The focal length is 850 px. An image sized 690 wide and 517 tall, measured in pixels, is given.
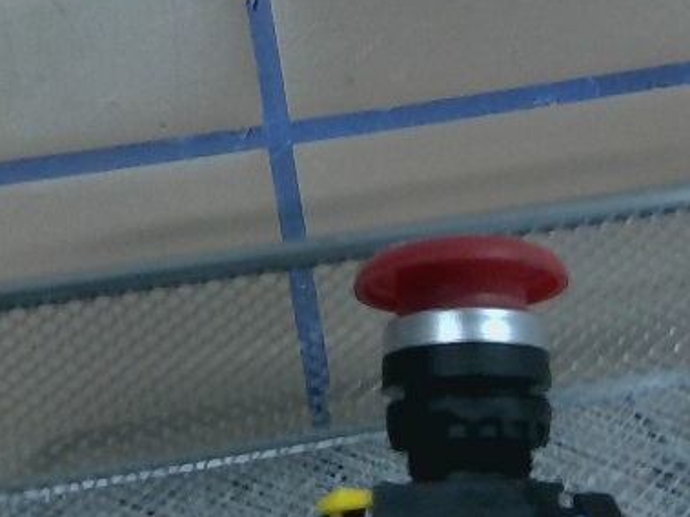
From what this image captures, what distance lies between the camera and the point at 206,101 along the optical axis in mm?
354

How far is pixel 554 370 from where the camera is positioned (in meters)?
0.348

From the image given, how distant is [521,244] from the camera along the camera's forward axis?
0.169 meters

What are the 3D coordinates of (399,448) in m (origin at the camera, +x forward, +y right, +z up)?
(0.161, 0.010, -0.036)

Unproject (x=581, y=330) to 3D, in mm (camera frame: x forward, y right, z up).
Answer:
(349, 99, -30)

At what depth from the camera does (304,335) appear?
347mm

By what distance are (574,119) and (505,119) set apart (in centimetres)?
3.0

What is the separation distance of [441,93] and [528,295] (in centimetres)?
19.7

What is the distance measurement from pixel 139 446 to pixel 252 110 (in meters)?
0.143

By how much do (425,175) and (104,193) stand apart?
13.1 centimetres

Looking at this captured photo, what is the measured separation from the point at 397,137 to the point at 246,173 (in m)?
0.065

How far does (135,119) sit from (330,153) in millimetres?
81

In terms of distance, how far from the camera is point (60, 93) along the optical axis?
354 millimetres

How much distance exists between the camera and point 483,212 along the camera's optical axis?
351 mm

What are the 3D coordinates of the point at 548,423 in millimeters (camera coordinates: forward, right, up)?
(160, 39, -32)

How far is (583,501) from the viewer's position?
14.9cm

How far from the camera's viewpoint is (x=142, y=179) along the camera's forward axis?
351 mm

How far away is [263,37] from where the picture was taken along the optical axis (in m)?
0.357
